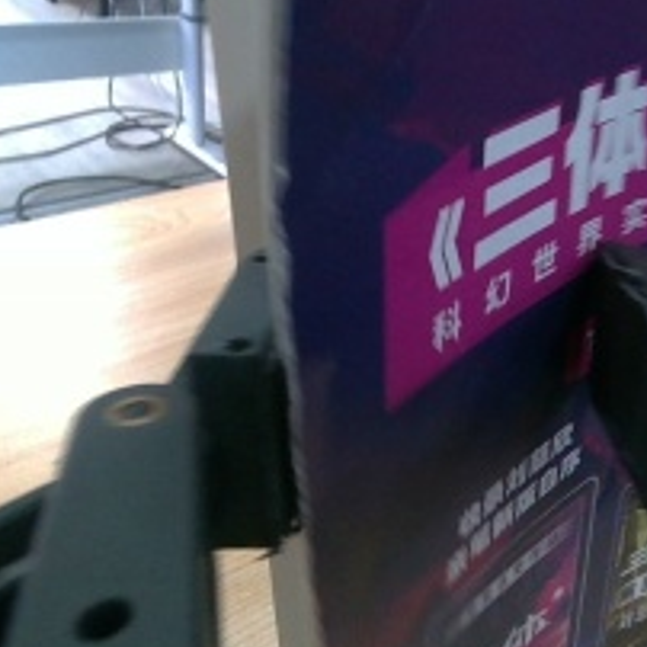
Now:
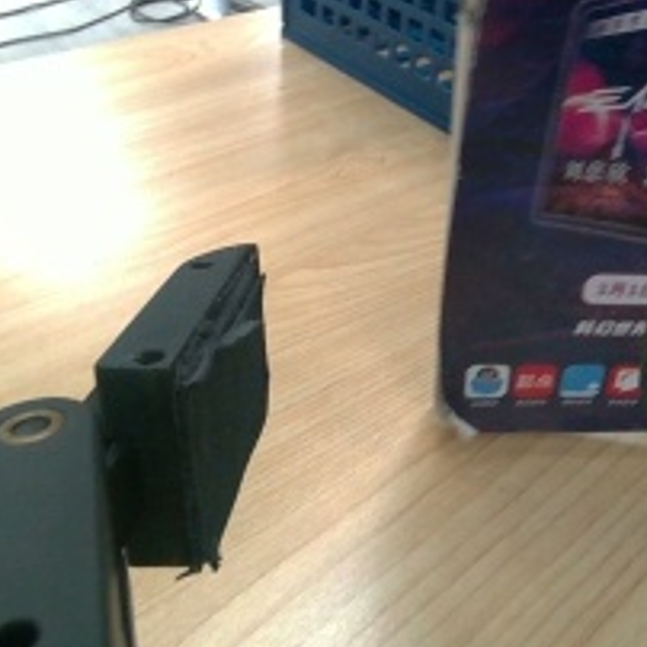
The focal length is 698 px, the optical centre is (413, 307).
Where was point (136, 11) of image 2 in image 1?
[112, 137]
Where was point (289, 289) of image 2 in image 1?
hidden
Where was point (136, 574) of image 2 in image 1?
out of view
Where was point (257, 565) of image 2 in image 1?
out of view
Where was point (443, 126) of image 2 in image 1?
hidden
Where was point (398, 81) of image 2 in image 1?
hidden
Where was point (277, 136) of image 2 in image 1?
hidden
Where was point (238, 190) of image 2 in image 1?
hidden
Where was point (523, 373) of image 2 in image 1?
hidden
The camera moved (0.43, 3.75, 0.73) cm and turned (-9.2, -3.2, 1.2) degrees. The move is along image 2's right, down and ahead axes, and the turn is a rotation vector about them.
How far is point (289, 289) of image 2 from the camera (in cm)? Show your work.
In image 1: hidden, so can't triangulate
Estimated depth ≈ 28.9 cm
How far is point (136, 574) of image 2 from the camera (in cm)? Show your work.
In image 1: out of view, so can't triangulate
Estimated depth ≈ 19.6 cm
